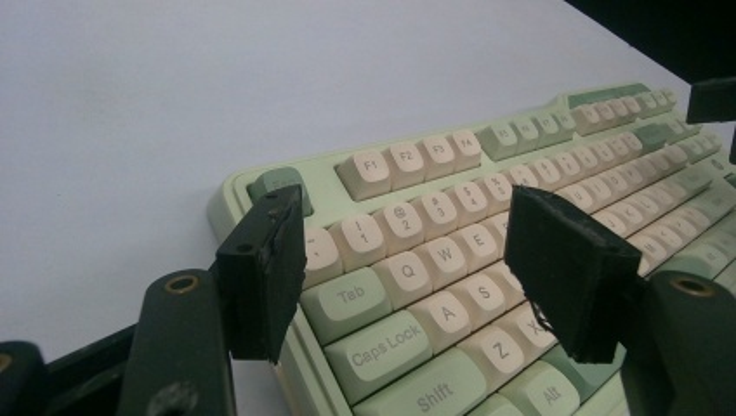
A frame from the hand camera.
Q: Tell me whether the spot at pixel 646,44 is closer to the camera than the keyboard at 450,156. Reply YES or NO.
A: NO
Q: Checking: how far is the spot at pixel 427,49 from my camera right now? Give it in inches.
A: 12.8 inches
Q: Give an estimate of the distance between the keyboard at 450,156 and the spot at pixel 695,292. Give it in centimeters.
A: 11.9 centimeters
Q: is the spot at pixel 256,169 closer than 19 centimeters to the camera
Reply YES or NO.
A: YES
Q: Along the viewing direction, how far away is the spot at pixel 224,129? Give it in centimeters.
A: 19.9 centimeters
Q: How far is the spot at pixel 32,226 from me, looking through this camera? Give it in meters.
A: 0.139 meters
